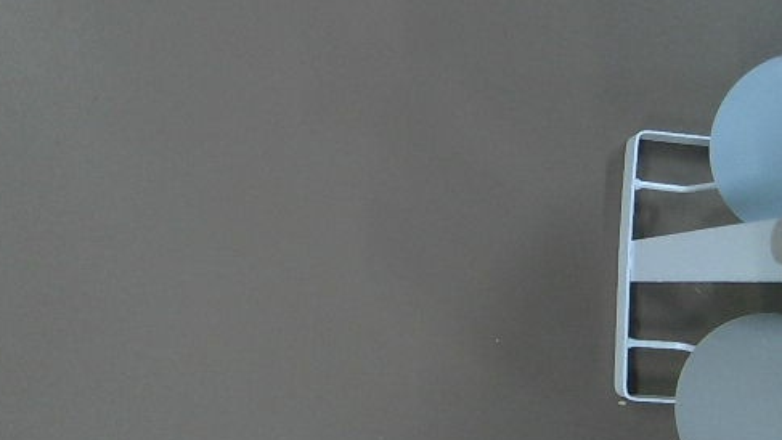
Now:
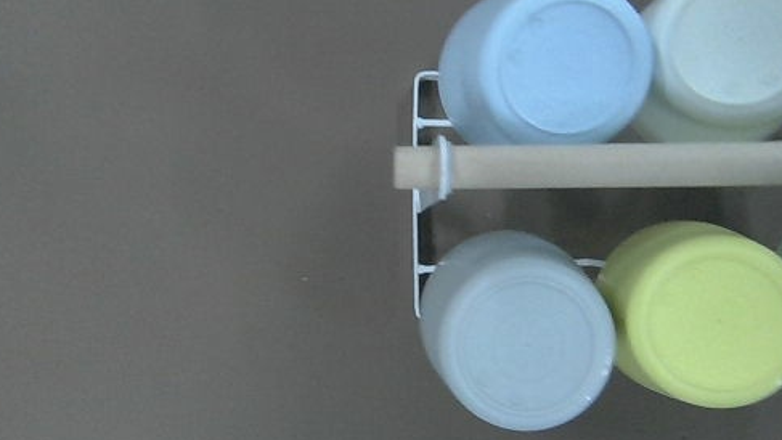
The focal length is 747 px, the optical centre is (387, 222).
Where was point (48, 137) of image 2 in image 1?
[229, 166]
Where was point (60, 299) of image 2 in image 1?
[226, 344]
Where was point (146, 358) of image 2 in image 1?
[317, 417]
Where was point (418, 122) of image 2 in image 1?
[635, 184]
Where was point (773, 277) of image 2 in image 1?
out of view
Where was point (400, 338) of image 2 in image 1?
[596, 415]
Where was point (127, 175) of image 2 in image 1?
[311, 214]
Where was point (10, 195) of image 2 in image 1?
[181, 225]
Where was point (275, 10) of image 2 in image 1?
[483, 52]
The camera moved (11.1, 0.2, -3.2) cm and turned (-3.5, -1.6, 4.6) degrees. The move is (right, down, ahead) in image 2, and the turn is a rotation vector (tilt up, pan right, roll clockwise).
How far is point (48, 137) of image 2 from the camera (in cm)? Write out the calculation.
In image 1: (229, 166)
Lens distortion: small
With the camera's turn undone = (229, 166) rotated by (3.5, 1.6, -4.6) degrees = (244, 132)
Disparity in x = 244 − 48 = 196 px
Pixels from centre = 244 − 387 = -143 px
Depth = (focal length × move right − pixels from centre × move ahead) / disparity = (747 × 11.1 − (-143) × (-3.2)) / 196 = (8291.7 − 457.6) / 196 = 7834.1 / 196 = 40.0 cm
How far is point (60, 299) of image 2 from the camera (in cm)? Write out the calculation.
In image 1: (226, 344)
Lens distortion: small
With the camera's turn undone = (226, 344) rotated by (3.5, 1.6, -4.6) degrees = (257, 309)
Disparity in x = 257 − 60 = 197 px
Pixels from centre = 257 − 387 = -130 px
Depth = (focal length × move right − pixels from centre × move ahead) / disparity = (747 × 11.1 − (-130) × (-3.2)) / 197 = (8291.7 − 416) / 197 = 7875.7 / 197 = 40.0 cm
